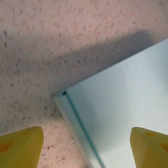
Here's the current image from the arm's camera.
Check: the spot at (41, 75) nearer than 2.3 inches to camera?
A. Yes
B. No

B.

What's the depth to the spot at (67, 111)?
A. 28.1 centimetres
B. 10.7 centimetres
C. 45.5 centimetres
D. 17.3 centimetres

B.

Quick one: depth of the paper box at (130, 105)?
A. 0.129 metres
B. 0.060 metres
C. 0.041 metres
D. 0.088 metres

A.

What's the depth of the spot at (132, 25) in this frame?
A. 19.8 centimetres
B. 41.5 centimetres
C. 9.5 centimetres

A.

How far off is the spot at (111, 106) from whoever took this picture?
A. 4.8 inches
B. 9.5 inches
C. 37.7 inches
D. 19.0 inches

A.

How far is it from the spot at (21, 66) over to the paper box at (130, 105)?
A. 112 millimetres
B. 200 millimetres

A.

